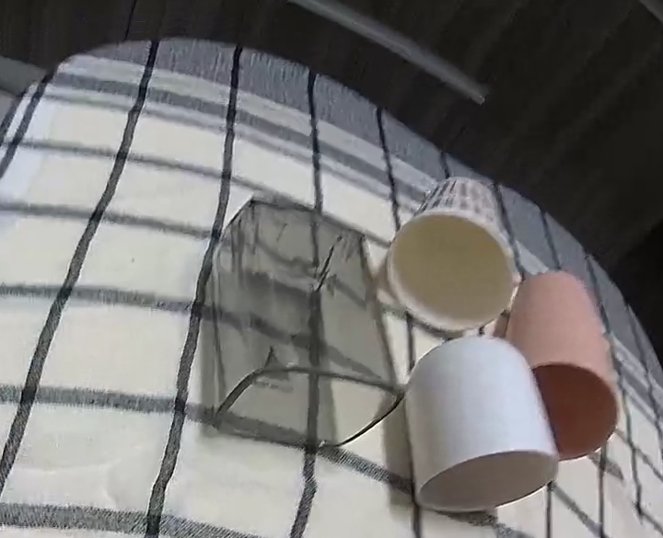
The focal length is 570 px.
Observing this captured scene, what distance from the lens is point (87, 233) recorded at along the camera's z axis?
0.253 m

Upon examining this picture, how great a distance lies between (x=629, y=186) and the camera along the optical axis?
0.969m

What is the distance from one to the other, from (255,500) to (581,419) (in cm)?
19.8

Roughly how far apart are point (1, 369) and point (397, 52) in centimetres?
85.6

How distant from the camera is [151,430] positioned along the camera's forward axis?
0.671ft

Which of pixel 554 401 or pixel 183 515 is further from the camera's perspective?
pixel 554 401

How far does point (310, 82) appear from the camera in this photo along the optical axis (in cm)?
47.5

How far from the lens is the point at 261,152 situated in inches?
14.44

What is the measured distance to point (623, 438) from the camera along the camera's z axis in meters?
0.390

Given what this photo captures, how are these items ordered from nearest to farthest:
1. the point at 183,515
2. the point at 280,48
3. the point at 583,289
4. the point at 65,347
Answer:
the point at 183,515 → the point at 65,347 → the point at 583,289 → the point at 280,48

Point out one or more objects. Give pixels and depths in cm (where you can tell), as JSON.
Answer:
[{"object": "checked cloth", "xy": [84, 486], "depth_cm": 17.6}, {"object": "pink cup", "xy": [567, 362], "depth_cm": 27.5}, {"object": "cream cup", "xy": [452, 266], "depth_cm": 31.6}, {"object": "white cup", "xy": [480, 422], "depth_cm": 22.3}, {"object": "smoky square glass", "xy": [291, 330]}]

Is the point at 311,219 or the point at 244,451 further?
the point at 311,219

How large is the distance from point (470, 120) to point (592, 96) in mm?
232

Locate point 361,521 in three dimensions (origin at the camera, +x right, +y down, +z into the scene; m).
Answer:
(0.017, 0.107, 0.227)

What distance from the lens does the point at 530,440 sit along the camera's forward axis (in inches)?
8.66

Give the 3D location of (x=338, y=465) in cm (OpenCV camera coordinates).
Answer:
(0.5, 8.6, 24.0)

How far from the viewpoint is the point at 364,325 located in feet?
0.751

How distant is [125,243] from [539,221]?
1.323ft
